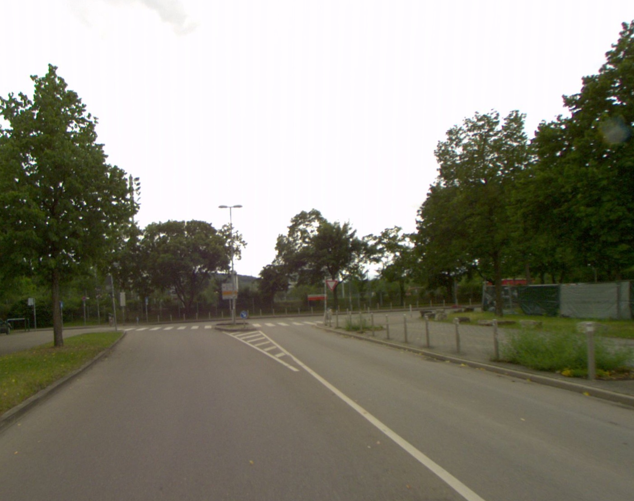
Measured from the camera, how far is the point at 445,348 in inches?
534

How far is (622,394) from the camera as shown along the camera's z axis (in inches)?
288

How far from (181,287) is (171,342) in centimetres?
3539

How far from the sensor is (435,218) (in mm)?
25120

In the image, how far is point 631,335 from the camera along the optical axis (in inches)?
604

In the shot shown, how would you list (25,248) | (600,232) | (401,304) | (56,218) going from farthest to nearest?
(401,304) > (600,232) > (56,218) > (25,248)

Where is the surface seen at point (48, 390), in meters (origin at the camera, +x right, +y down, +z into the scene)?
(-5.00, 2.56, 6.53)

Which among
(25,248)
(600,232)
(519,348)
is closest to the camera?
(519,348)

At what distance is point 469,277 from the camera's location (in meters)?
59.4

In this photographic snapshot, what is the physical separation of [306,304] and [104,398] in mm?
52233

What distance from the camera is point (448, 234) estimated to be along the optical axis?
26.1 meters

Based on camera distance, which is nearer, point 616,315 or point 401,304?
point 616,315

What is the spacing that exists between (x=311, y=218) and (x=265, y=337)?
136 feet

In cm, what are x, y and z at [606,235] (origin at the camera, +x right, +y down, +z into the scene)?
(879, -28, 1587)

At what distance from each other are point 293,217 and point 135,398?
53.8 meters

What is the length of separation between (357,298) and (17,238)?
178 ft

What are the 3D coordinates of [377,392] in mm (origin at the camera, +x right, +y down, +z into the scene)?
(1019, 2585, 7651)

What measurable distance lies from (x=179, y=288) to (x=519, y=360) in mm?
50936

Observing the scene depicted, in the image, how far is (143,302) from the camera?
53223 mm

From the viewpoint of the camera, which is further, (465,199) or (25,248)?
(465,199)

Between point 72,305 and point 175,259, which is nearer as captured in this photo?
point 175,259

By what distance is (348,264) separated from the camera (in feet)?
185

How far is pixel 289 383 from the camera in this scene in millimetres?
8423
